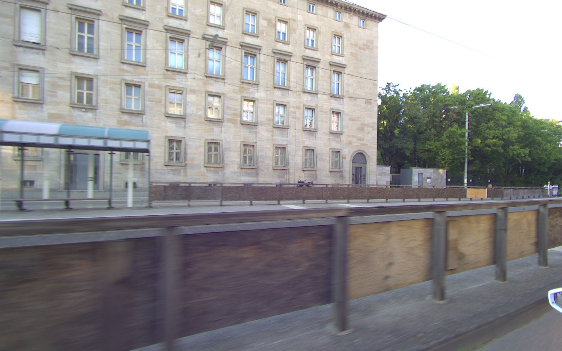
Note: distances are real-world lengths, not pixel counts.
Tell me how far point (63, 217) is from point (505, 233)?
11.1 m

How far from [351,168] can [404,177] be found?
32.5 feet

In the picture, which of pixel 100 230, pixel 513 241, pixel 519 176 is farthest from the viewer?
pixel 519 176

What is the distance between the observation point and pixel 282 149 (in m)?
29.8

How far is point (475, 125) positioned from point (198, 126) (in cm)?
4022

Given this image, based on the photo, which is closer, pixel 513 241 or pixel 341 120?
pixel 513 241

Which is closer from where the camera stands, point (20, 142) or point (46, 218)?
point (46, 218)

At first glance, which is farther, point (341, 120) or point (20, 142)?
point (341, 120)

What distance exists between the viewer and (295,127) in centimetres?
3002

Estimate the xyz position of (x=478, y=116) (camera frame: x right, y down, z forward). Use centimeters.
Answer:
(2835, -854, 4186)

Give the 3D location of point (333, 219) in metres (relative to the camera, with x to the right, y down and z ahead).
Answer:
(1.78, 1.44, 10.25)

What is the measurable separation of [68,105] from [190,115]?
8961 millimetres

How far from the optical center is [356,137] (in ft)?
109

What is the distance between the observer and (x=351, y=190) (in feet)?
53.7

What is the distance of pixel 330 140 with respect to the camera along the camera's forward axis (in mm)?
31787

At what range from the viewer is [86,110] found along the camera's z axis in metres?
22.5

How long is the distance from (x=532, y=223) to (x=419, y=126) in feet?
124

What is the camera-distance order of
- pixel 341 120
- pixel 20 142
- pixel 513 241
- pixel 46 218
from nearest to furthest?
1. pixel 513 241
2. pixel 46 218
3. pixel 20 142
4. pixel 341 120

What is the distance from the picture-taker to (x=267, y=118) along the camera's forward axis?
2871 centimetres

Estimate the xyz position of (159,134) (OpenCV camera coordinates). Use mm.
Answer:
(-10620, -3518, 24666)

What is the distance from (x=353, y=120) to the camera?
33.1m

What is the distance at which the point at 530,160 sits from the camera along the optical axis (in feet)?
151

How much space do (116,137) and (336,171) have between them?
25.0 metres
